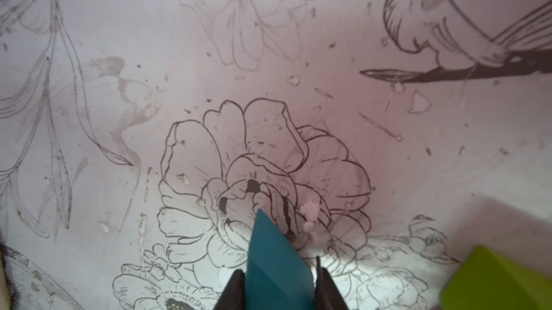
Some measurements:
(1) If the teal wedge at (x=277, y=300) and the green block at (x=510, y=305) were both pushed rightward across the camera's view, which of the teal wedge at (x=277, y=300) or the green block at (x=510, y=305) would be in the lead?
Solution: The green block.
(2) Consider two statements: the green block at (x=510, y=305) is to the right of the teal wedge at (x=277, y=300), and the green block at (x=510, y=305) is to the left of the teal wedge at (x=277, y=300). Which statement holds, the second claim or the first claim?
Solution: The first claim.
